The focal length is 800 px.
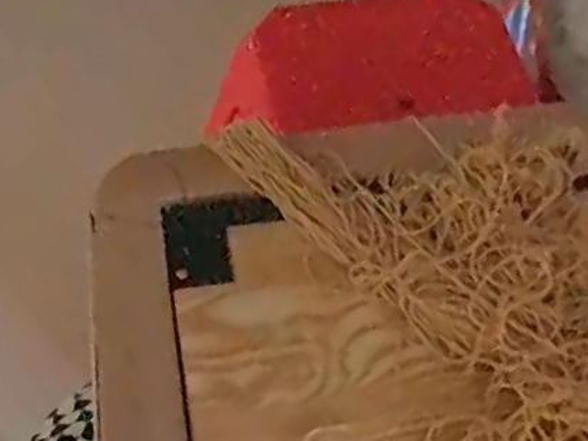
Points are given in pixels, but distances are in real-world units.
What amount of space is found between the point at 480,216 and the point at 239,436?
8.25 inches

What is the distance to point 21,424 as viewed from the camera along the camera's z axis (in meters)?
0.71

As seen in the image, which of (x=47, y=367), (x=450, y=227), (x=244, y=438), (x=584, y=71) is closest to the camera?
(x=244, y=438)

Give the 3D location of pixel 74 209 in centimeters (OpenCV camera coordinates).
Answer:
(-18.1, -0.9, 64.2)

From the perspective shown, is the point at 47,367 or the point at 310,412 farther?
the point at 47,367

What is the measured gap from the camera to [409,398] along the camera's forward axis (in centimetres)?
51.2

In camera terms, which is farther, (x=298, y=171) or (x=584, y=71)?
(x=584, y=71)

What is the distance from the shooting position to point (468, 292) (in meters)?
0.51

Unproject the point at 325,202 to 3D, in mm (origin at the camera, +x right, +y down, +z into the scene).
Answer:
(20, -12, 551)

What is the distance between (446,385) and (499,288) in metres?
0.07

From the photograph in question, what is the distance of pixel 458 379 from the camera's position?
1.684 ft

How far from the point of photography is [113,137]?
61.7 cm

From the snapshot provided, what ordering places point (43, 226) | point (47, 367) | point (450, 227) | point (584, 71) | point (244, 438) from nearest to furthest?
point (244, 438) < point (450, 227) < point (43, 226) < point (47, 367) < point (584, 71)

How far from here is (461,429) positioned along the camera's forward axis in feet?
1.64

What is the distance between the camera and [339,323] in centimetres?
52.3

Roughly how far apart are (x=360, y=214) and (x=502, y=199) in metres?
0.09

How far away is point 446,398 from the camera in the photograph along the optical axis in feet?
1.68

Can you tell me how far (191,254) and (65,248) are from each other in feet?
0.58

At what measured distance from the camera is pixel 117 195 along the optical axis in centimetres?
55.5

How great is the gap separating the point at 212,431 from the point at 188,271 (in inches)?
4.23

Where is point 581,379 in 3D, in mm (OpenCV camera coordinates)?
(171, 96, 500)

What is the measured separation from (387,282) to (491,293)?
63 mm

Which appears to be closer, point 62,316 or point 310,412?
point 310,412
